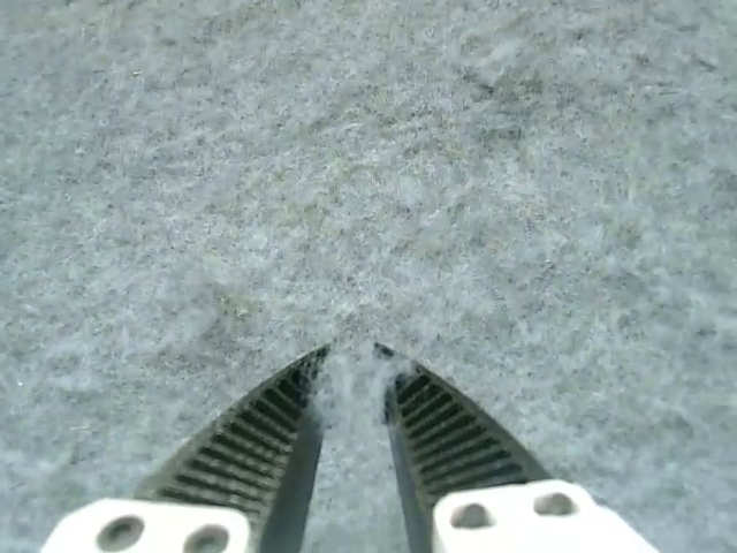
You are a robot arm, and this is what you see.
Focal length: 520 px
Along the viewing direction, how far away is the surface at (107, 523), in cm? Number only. 7.2
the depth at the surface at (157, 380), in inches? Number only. 6.5
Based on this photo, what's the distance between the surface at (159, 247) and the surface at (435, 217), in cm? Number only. 9.6
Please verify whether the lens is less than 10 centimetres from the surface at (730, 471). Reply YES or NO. NO
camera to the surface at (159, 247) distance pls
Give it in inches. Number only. 7.1
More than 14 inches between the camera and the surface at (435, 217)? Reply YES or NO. NO
